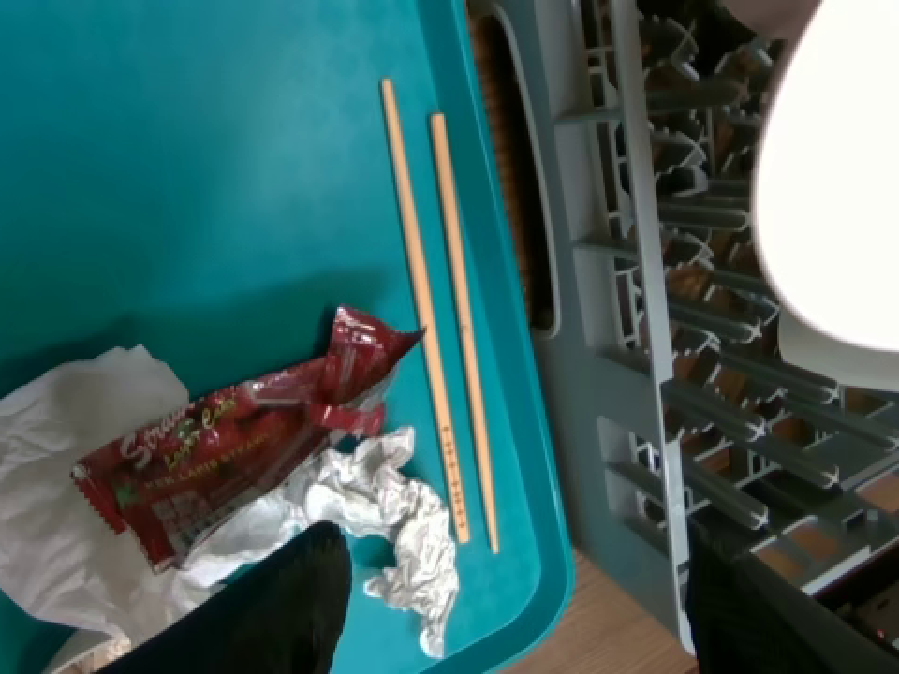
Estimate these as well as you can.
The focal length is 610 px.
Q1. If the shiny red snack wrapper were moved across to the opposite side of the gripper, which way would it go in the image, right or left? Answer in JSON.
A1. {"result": "right"}

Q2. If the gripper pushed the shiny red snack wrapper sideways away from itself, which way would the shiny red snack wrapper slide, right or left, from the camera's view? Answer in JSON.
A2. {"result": "left"}

